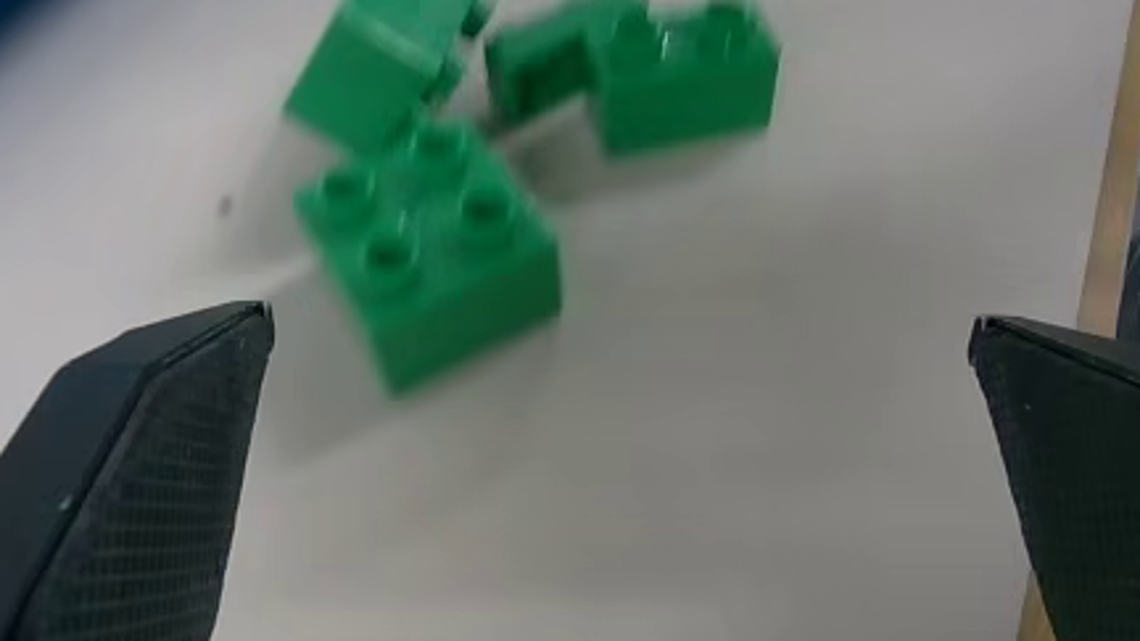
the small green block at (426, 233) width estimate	3cm
